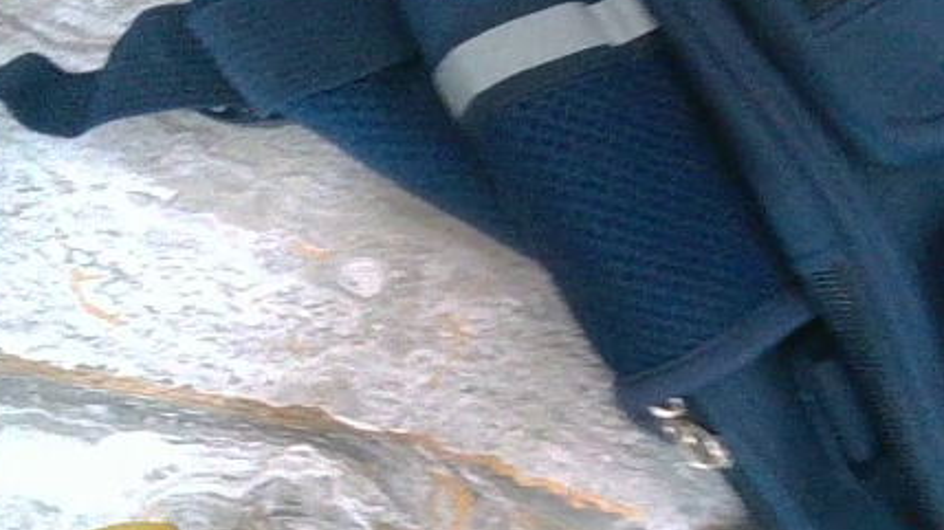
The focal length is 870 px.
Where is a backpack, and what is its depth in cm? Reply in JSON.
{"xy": [841, 45], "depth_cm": 19.0}
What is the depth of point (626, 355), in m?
0.181
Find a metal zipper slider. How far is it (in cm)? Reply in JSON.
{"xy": [705, 451], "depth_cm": 18.4}
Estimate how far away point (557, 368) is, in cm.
23.0
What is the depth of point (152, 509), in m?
0.207
